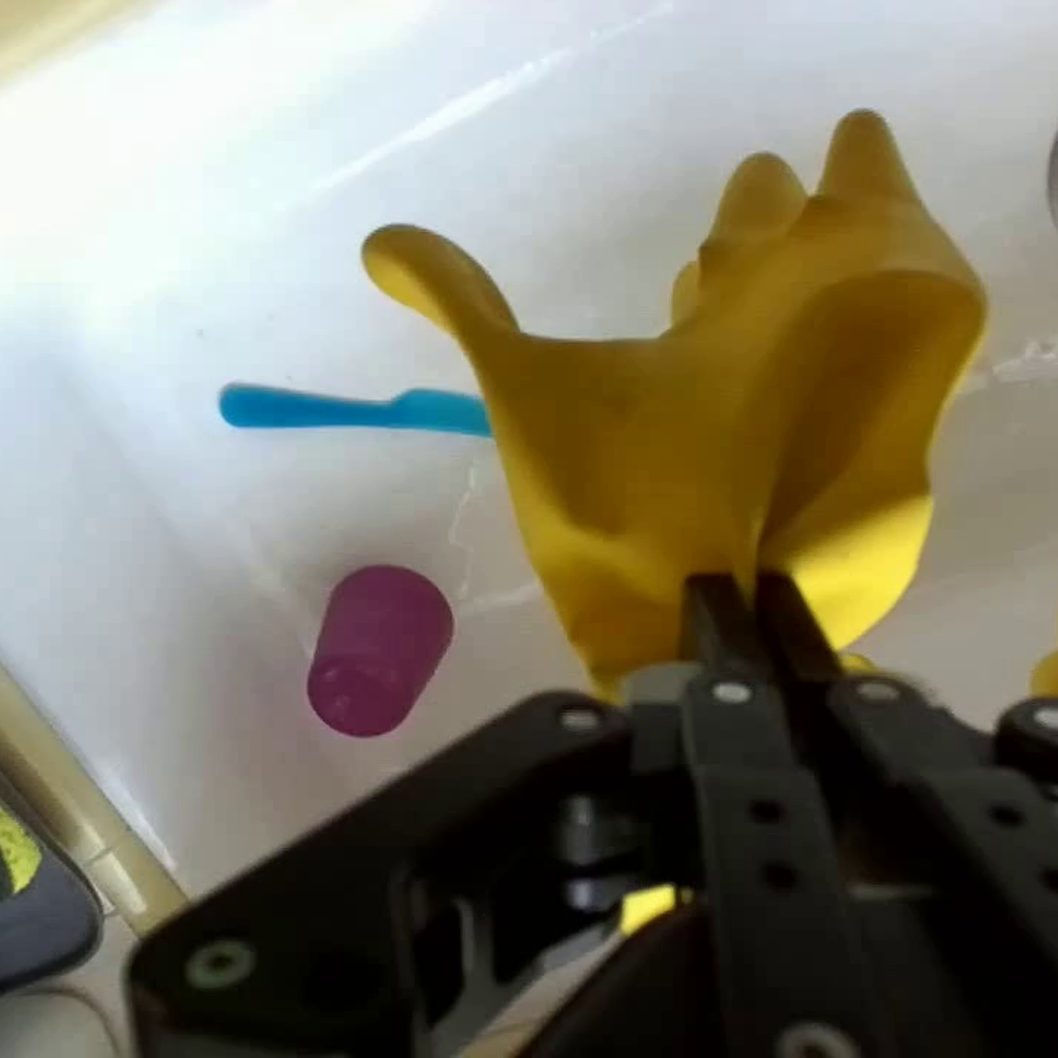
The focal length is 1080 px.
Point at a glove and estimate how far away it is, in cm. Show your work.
Location: (672, 443)
Edge pixels: (503, 464), (978, 347)
Size in the image = √((978 − 503)² + (464 − 347)²) = 489 px
Actual size ≈ 8.0 cm
Depth = focal length × actual size ÷ size in the image = 1080 × 8.0 ÷ 489 = 17.7 cm
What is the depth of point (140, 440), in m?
0.602
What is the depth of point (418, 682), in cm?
60.2
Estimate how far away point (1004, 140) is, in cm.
52.3
